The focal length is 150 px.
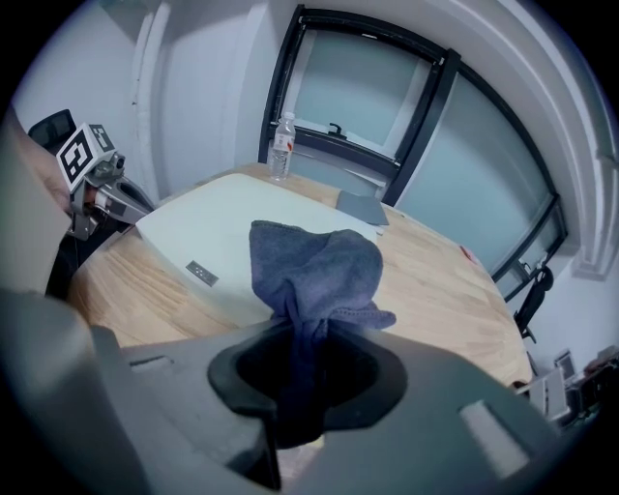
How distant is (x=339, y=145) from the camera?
0.78 m

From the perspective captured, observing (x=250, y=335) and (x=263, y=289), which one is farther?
(x=263, y=289)

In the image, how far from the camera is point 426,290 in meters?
0.27

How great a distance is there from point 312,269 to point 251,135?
3.201ft

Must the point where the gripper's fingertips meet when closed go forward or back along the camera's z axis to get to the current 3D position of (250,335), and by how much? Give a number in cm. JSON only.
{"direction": "back", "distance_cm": 3.5}

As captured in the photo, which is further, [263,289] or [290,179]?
[290,179]

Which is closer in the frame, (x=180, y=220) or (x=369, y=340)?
(x=369, y=340)

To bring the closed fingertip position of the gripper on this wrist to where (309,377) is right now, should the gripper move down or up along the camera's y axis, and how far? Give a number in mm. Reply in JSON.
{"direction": "down", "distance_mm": 53}

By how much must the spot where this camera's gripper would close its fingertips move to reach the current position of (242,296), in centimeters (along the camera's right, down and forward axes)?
(-5.1, -1.1, 0.9)

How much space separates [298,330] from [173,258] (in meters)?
0.14

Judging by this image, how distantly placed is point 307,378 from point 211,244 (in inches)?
6.38

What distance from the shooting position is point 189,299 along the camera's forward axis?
146mm

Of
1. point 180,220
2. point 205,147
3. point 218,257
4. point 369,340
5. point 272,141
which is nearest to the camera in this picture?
point 369,340

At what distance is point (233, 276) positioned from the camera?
127mm

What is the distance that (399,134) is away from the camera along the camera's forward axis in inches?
26.98

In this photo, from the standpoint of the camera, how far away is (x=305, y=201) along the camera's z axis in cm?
27.5

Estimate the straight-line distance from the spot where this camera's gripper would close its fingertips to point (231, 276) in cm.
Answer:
7.4

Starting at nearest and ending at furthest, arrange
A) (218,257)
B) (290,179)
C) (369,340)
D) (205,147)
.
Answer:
(369,340), (218,257), (290,179), (205,147)

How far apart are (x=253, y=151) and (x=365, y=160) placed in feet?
2.32

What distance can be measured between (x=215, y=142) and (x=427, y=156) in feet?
4.22

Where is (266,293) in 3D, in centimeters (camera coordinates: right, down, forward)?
(-3.4, 3.6, 10.9)

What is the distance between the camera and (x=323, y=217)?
248mm

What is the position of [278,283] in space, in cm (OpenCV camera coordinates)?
(-2.4, 2.8, 10.6)

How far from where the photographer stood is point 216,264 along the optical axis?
13.0cm

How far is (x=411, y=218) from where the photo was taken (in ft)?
2.06

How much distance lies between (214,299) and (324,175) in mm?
1032

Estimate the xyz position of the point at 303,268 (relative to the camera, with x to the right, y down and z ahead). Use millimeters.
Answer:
(-5, 16, 107)
